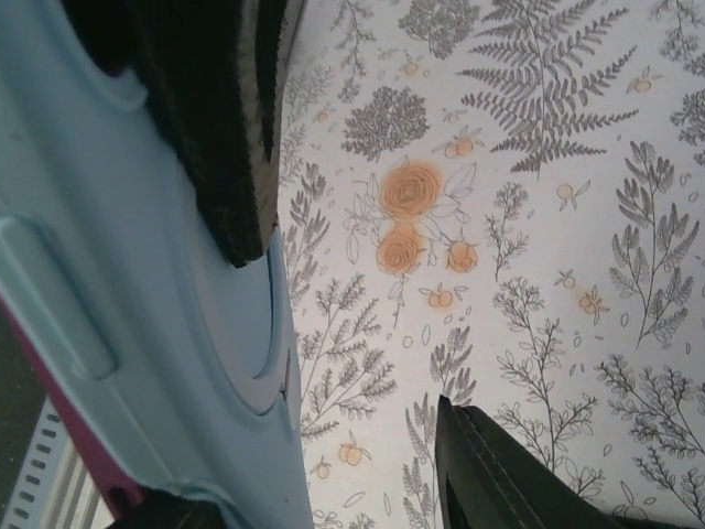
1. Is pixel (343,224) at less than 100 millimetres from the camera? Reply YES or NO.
NO
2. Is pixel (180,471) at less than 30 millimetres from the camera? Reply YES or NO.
NO
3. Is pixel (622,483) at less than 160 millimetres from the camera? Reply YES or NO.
NO
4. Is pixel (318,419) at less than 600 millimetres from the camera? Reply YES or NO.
YES
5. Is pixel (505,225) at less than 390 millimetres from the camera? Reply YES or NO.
YES
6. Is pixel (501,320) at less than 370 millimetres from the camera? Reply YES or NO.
YES
